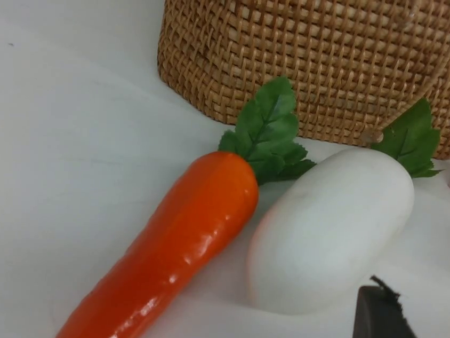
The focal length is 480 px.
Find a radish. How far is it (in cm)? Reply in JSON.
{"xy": [329, 230], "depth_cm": 21.6}
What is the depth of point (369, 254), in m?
0.224
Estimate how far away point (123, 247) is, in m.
0.231
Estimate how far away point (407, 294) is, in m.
0.263
